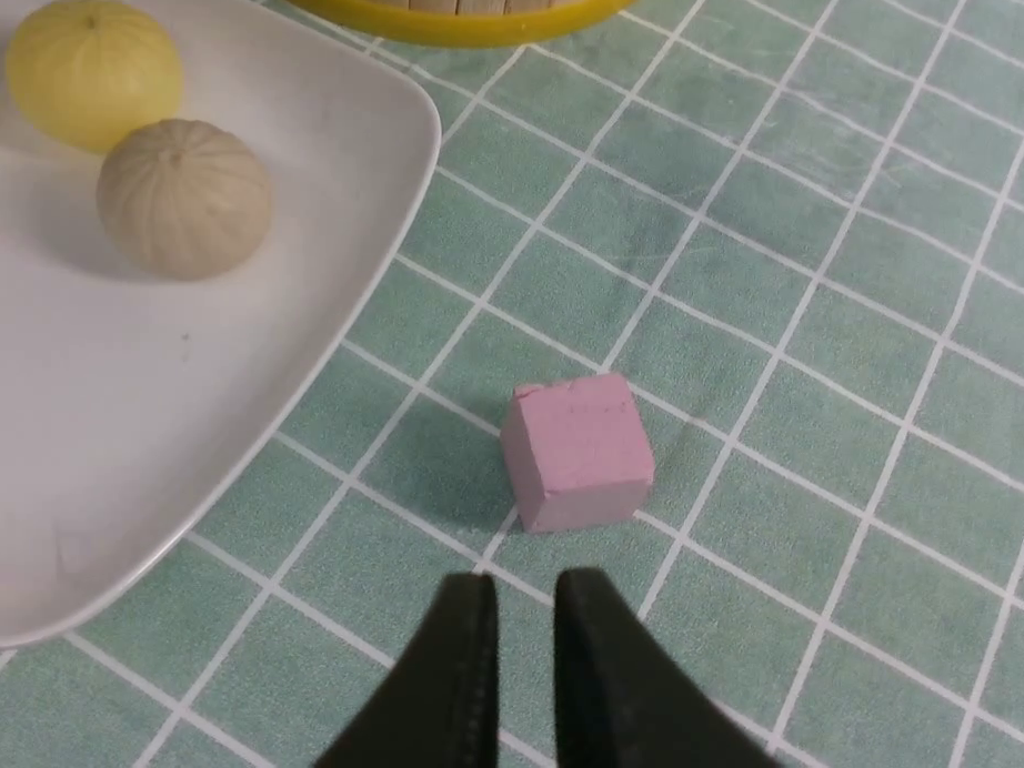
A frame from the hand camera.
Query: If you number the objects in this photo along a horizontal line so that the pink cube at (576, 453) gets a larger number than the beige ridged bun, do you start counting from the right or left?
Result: left
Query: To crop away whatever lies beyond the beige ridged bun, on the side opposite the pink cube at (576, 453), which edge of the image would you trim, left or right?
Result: left
